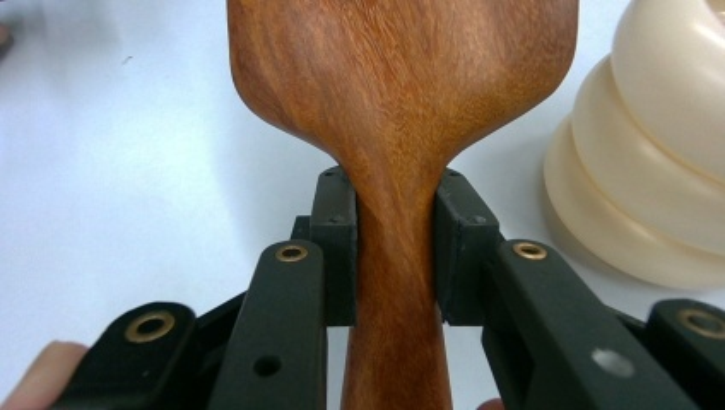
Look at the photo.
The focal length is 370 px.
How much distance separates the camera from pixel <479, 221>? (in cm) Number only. 7.6
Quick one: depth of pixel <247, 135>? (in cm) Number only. 22.0
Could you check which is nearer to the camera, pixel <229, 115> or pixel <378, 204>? pixel <378, 204>
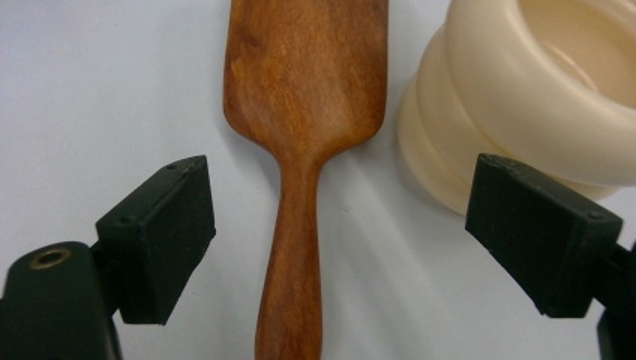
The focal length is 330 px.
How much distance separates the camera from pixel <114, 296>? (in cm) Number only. 6.9
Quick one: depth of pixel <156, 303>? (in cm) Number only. 7.1
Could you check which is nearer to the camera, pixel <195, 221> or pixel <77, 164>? pixel <195, 221>
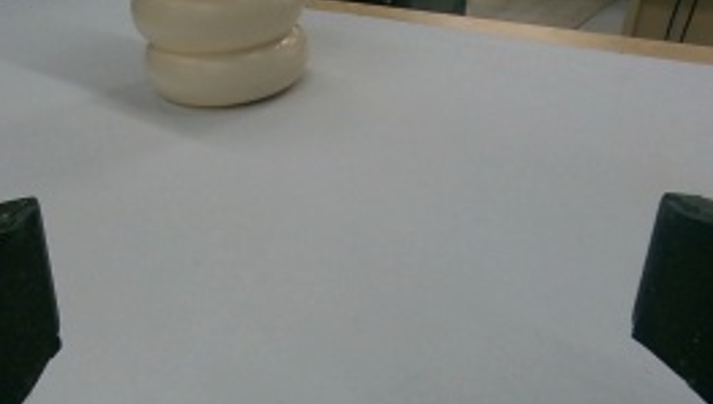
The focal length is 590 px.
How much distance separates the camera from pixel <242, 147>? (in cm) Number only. 30.4
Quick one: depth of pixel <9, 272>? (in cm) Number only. 7.2
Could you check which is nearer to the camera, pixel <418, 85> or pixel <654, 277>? pixel <654, 277>
